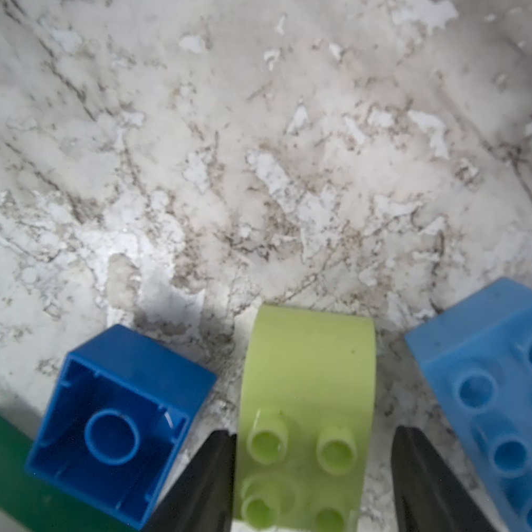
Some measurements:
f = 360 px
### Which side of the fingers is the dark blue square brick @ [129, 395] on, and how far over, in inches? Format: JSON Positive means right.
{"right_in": -1.8}

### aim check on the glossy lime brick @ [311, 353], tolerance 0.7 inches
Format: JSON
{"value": false}

